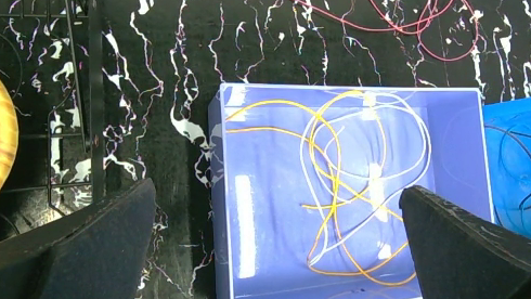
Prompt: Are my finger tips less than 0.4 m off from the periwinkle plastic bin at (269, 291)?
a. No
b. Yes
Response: b

